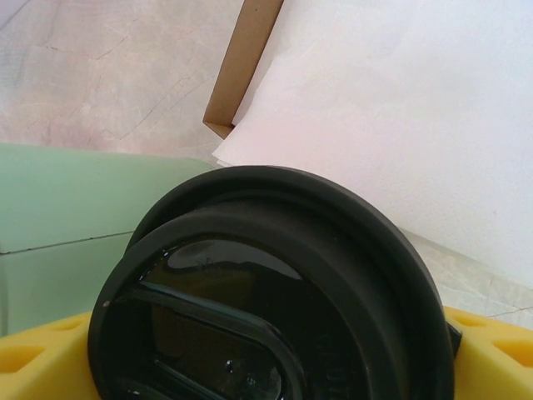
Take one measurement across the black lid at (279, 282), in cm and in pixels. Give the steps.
True size ≈ 7.4 cm
Edge pixels: (105, 282), (433, 282)
Size in the image = 433 - 105 = 328 px
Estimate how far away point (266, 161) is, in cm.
14.0
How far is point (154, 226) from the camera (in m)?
0.091
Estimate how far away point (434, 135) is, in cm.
12.0
